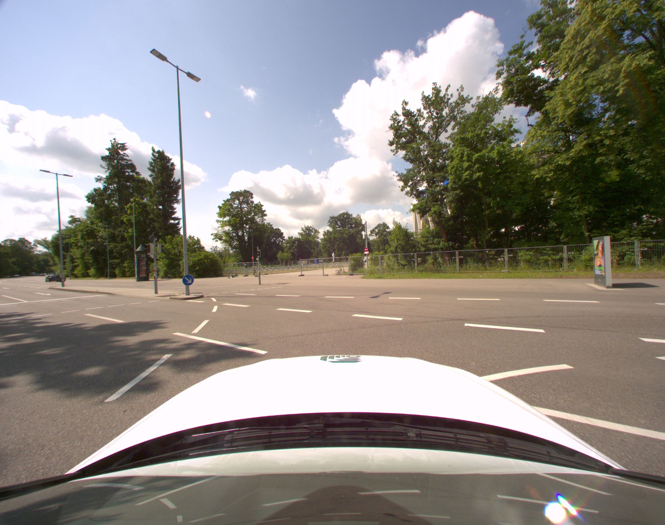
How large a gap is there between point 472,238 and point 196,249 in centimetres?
3933

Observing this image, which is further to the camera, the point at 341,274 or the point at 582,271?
the point at 341,274

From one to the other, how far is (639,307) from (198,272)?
41.7 meters

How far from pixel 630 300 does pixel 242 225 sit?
66.7m

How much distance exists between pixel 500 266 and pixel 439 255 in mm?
6785

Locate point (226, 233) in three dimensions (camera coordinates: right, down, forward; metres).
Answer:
(-27.38, -6.67, 61.39)

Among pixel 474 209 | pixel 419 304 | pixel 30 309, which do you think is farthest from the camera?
pixel 474 209

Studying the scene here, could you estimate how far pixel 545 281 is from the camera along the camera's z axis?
14282mm

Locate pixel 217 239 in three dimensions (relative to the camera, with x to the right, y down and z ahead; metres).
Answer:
(-32.28, -5.73, 66.96)

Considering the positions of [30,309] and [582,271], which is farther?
[582,271]

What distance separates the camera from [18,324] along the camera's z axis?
765 cm

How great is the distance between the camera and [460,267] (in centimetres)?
2308

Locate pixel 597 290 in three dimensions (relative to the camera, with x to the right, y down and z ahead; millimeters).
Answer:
(11565, 1300, 11062)

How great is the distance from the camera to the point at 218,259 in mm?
38602

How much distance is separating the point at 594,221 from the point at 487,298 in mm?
19941

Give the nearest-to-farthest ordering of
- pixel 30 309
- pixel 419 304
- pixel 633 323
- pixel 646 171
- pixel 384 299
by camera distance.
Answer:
1. pixel 633 323
2. pixel 419 304
3. pixel 384 299
4. pixel 30 309
5. pixel 646 171

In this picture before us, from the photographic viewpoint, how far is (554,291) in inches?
444

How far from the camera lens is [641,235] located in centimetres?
1812

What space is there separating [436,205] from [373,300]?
1540 centimetres

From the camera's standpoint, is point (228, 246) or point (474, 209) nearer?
point (474, 209)

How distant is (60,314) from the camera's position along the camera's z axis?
9342 mm

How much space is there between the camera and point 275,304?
9.90 metres

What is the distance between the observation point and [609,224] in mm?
18583
